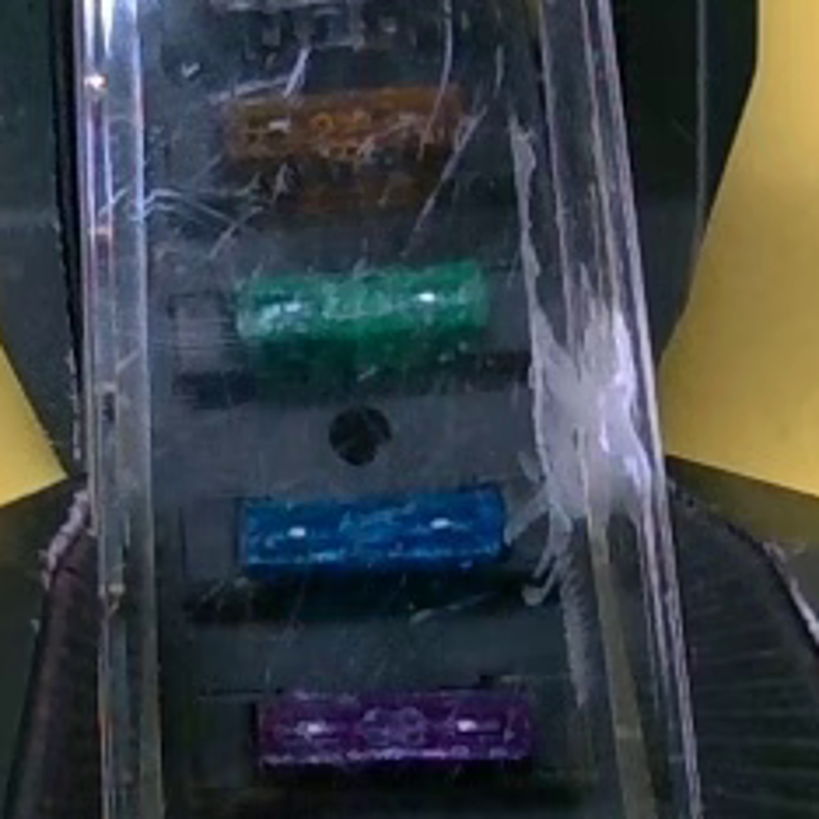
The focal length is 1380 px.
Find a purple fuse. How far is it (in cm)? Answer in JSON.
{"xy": [306, 729], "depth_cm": 9.1}
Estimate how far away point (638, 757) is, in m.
0.091
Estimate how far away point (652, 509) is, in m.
0.093
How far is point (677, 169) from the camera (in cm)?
12.2
